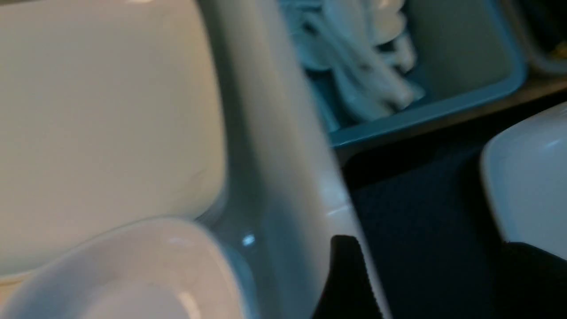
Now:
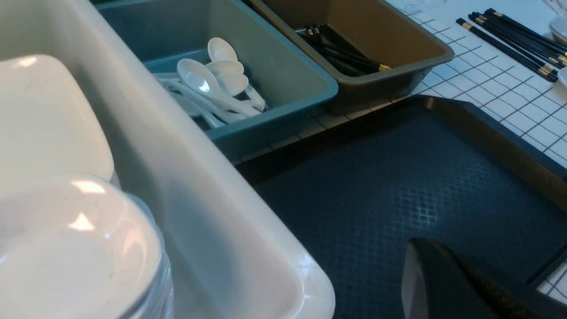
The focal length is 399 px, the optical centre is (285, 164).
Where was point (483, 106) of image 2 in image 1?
out of view
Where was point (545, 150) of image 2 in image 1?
out of view
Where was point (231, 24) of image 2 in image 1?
out of view
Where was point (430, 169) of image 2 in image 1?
out of view
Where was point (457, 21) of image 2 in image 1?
out of view
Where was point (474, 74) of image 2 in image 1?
out of view
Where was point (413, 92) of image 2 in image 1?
out of view
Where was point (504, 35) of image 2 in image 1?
out of view
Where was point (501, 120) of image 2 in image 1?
out of view
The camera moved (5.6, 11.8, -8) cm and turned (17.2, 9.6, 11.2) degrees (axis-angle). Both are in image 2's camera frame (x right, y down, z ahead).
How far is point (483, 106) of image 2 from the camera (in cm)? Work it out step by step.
Same point in image 1: out of view, so can't triangulate
Depth by eye ≈ 68.7 cm
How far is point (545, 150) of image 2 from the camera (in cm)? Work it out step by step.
Same point in image 1: out of view, so can't triangulate
Depth by eye ≈ 62.3 cm
